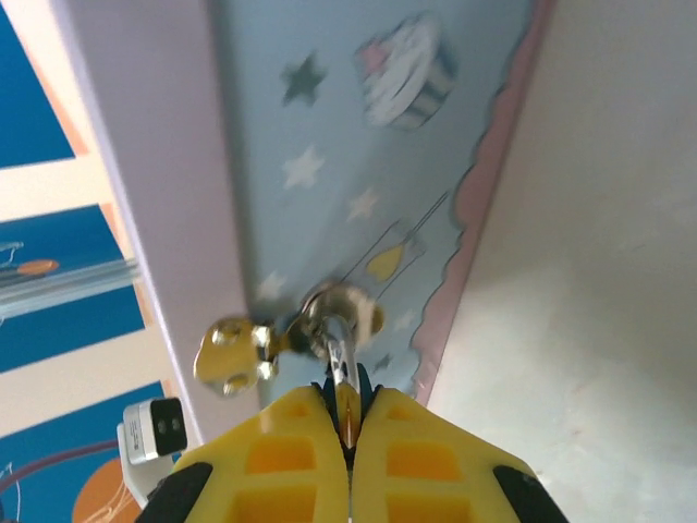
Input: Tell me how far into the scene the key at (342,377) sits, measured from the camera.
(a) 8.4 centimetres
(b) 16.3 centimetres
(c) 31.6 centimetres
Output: (a) 8.4 centimetres
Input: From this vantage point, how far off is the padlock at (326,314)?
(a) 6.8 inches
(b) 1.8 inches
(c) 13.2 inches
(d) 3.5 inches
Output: (d) 3.5 inches
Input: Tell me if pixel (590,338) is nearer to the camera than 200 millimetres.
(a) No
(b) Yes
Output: (b) Yes
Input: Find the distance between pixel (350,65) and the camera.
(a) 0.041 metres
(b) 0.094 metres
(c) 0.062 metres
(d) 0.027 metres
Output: (c) 0.062 metres
